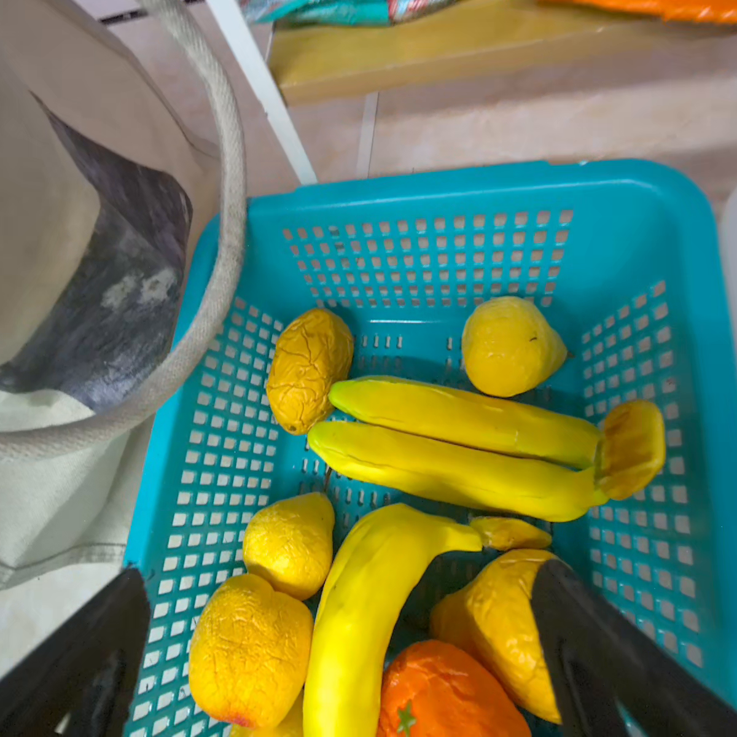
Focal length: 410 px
[request] In a 1x2 grid whose cells are indexed by increasing x, which cell contains the teal basket near x=592, y=239, column 1 or column 0?
a) column 0
b) column 1
[reply] b
[request] Because of the teal basket near x=592, y=239, which side of the frame is the safe lane, right or left?
a) right
b) left
[reply] b
